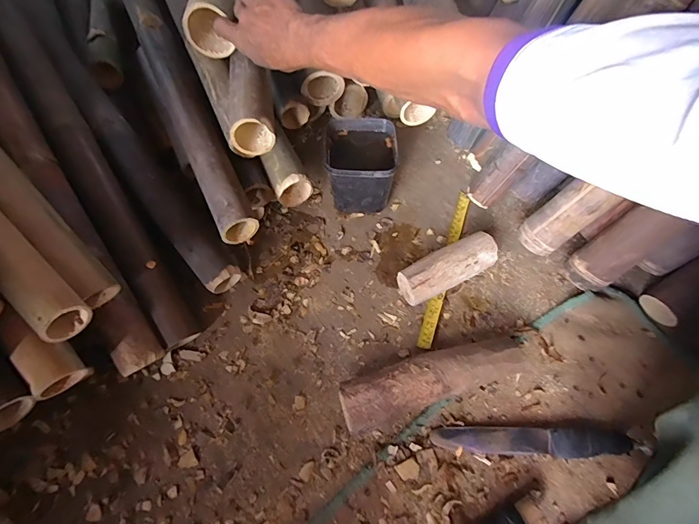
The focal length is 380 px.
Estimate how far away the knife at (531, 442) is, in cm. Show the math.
Opposite edges: (430, 441), (633, 443)
True size across the line of sight ~ 27.0 cm
Apparent size = sqrt((633 - 430)**2 + (443 - 441)**2) = 203 px
Distance = focal length * true size / apparent size = 380 * 27.0 / 203 = 50.5 cm
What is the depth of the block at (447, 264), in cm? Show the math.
Opposite edges: (398, 292), (496, 243)
True size across the line of sight ~ 17.1 cm
Apparent size = sqrt((496 - 398)**2 + (292 - 243)**2) = 110 px
Distance = focal length * true size / apparent size = 380 * 17.1 / 110 = 59.1 cm
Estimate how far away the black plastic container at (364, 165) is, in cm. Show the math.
Opposite edges: (363, 117), (363, 213)
True size across the line of sight ~ 16.0 cm
Apparent size = 213 - 117 = 96 px
Distance = focal length * true size / apparent size = 380 * 16.0 / 96 = 63.3 cm
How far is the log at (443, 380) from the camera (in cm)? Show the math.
Opposite edges: (342, 413), (524, 347)
True size across the line of sight ~ 26.6 cm
Apparent size = sqrt((524 - 342)**2 + (413 - 347)**2) = 194 px
Distance = focal length * true size / apparent size = 380 * 26.6 / 194 = 52.1 cm
